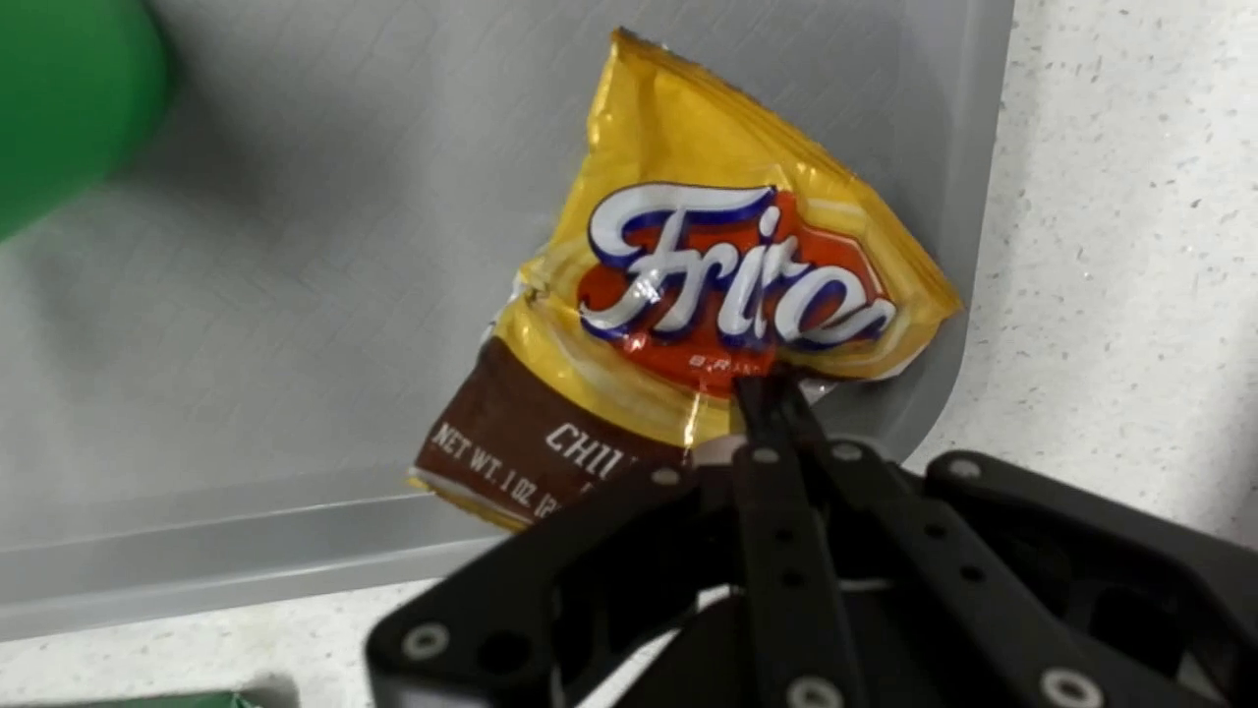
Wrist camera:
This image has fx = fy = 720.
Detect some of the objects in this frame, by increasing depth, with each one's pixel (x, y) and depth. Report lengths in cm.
- green plastic cup: [85, 84]; 12.9 cm
- gray plastic tray: [227, 361]; 19.3 cm

